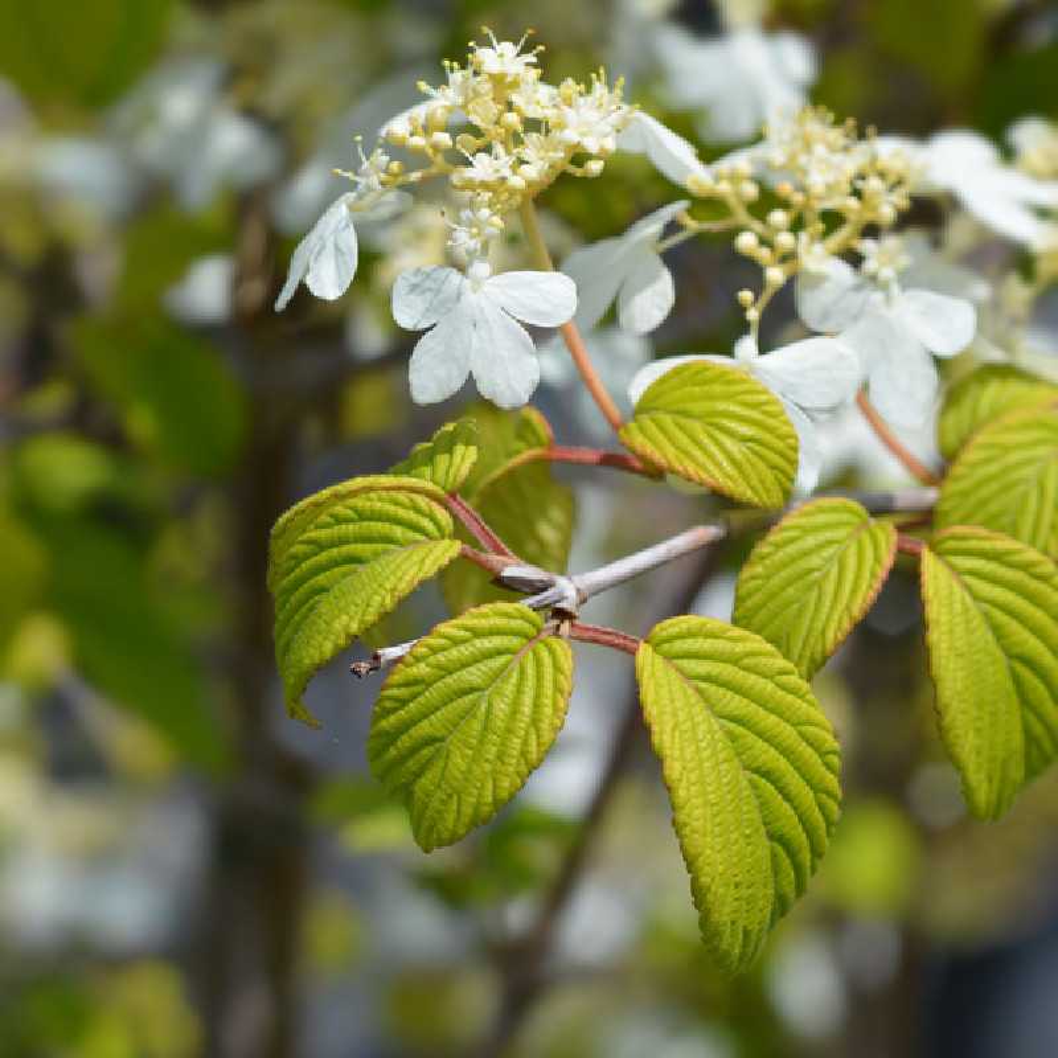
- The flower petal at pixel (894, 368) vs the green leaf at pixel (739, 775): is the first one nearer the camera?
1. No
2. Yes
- 1
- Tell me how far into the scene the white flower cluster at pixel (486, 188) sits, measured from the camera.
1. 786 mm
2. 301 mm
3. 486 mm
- 2
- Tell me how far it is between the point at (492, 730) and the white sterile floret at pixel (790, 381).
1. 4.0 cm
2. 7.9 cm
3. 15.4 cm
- 2
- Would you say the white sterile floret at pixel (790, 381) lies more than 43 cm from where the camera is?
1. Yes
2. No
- 2
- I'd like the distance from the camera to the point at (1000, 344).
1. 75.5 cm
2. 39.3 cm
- 2
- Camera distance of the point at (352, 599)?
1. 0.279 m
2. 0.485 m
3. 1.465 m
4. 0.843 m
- 1
